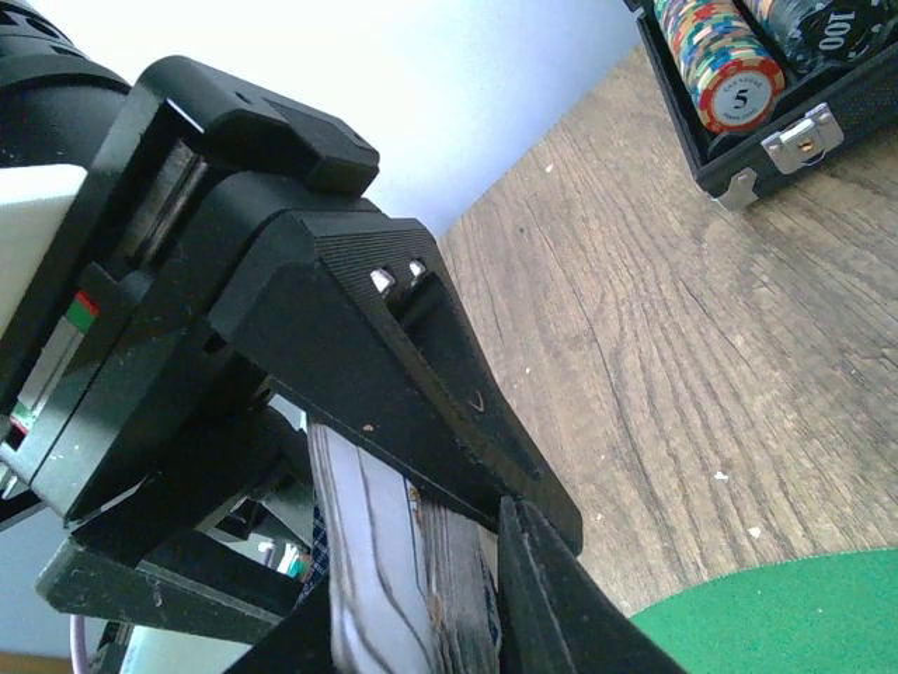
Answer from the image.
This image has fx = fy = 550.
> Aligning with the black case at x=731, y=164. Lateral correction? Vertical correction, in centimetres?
right 13.0 centimetres, up 3.7 centimetres
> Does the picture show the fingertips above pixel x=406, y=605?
yes
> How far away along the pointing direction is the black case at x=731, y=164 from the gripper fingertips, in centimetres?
19.5 centimetres
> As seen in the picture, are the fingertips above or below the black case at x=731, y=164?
below
